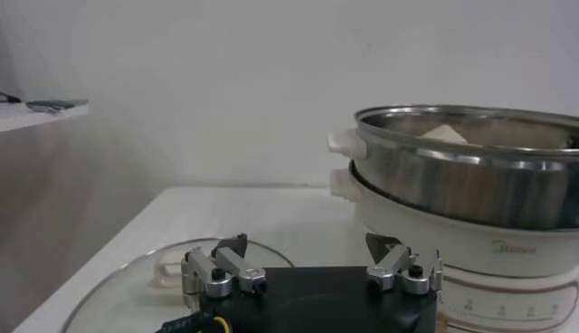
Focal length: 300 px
- From this photo, how wide is the handle near [346, 144]? Use a full sentence.
- For the handle near [346, 144], the width is 4.6 centimeters.
- What depth does the camera see the handle near [346, 144] at? Use a full sentence.
- The handle near [346, 144] lies at roughly 36.4 centimeters from the camera.
